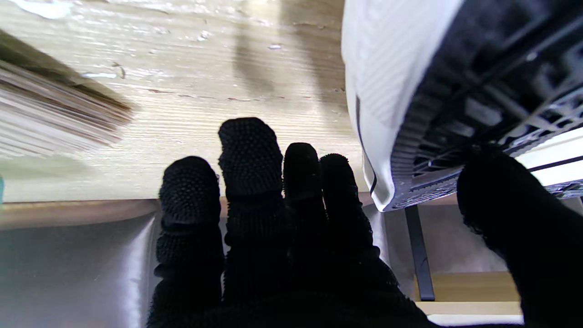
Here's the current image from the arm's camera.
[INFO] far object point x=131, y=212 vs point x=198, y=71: Point x=131, y=212
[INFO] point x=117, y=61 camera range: 101 millimetres
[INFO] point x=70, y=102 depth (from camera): 107 millimetres
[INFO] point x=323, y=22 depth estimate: 90 millimetres
